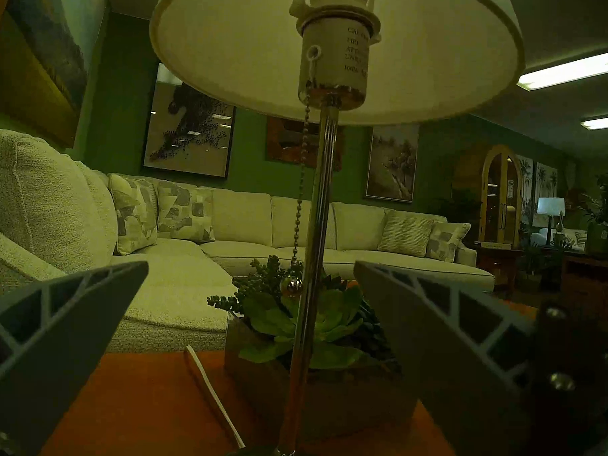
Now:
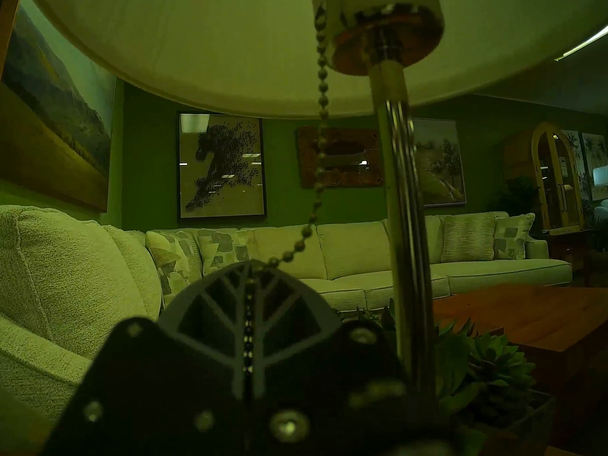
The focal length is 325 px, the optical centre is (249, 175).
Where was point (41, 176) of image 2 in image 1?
[22, 104]
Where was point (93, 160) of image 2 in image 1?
[69, 95]
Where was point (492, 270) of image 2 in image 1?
[420, 266]
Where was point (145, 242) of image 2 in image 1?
[108, 183]
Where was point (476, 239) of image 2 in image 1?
[413, 236]
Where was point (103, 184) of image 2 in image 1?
[74, 120]
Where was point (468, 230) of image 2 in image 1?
[407, 227]
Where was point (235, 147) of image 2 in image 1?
[208, 106]
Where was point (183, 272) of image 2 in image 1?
[140, 217]
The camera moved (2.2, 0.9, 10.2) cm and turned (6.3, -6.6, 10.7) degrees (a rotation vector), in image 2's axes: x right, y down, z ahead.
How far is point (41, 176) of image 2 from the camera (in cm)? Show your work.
Same point in image 1: (22, 104)
Lens distortion: too large to triangulate
Depth by eye ~ 105.3 cm
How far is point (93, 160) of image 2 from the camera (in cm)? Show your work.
Same point in image 1: (69, 95)
Lens distortion: too large to triangulate
Depth by eye ~ 167.8 cm
